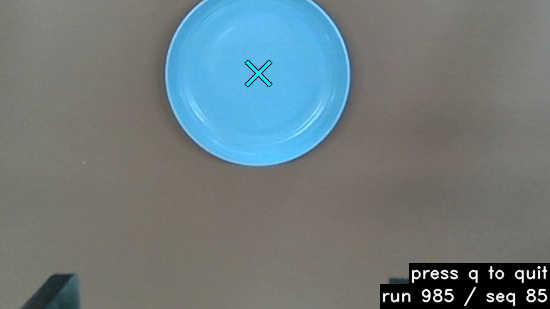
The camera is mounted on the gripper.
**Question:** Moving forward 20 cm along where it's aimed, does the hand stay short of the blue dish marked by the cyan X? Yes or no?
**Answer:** yes

